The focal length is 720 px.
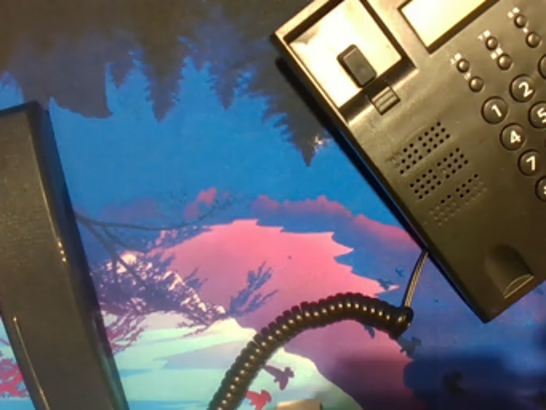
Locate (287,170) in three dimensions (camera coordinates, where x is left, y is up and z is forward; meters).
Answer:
(-0.009, 0.020, 0.428)

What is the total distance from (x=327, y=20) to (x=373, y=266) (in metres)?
0.142

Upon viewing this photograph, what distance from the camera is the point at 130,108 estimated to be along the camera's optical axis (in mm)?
436

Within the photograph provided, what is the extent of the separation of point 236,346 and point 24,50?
21.3cm

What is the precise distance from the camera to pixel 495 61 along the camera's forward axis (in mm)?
374

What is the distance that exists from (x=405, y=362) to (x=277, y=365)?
0.076 metres

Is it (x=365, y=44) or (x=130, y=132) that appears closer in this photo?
(x=365, y=44)

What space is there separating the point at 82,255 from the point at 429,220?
20.0cm

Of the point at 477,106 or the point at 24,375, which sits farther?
the point at 24,375

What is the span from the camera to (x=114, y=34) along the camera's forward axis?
437 millimetres

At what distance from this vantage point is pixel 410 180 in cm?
38.0

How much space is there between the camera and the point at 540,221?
388 millimetres

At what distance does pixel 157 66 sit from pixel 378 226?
0.160 m

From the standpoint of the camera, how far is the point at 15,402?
43.9cm

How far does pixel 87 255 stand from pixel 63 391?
0.079m

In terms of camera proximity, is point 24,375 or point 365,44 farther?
point 24,375

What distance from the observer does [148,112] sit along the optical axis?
1.427ft

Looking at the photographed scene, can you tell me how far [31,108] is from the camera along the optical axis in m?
0.415

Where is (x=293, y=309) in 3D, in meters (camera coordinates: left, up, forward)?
(-0.012, -0.061, 0.422)

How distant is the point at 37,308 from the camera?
15.93 inches

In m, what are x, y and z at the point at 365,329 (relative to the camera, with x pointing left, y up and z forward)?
(-0.055, -0.073, 0.422)
